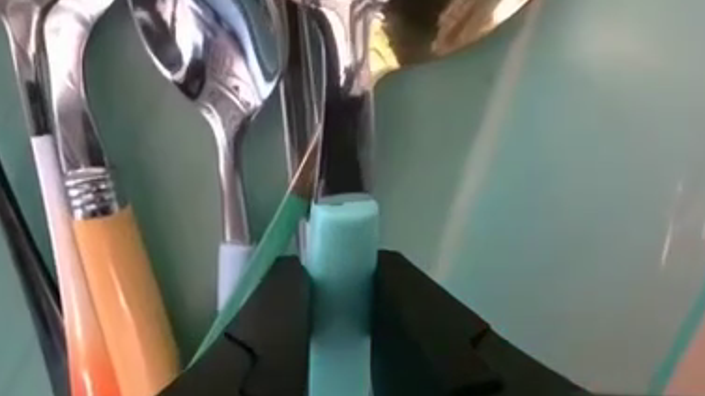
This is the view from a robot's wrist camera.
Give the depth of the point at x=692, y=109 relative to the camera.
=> About 126 mm.
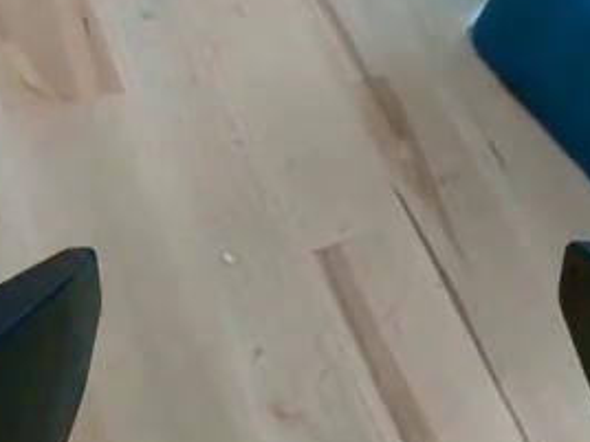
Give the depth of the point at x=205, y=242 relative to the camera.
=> About 251 mm.
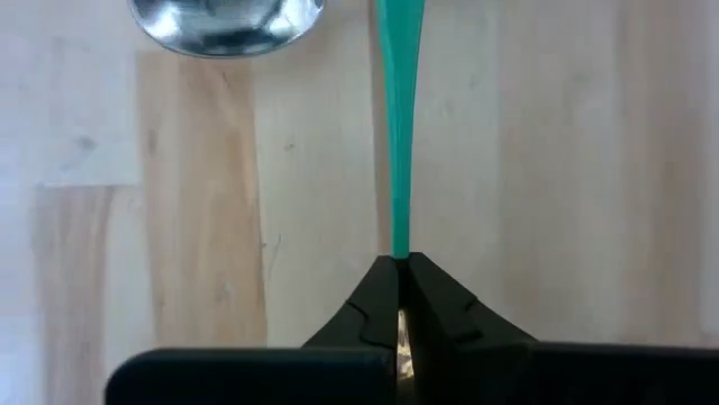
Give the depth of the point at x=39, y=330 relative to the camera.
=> About 135 mm.
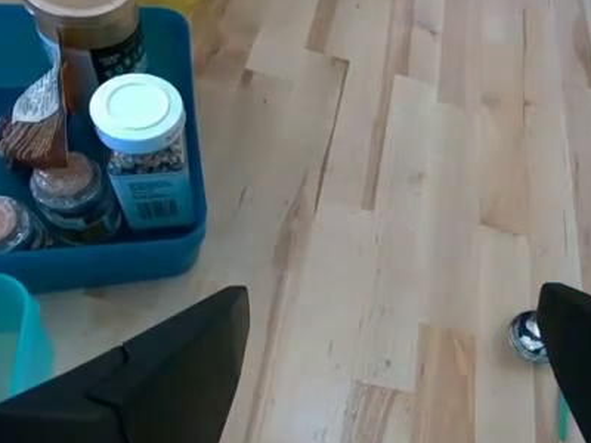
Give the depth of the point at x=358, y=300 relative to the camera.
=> About 335 mm.
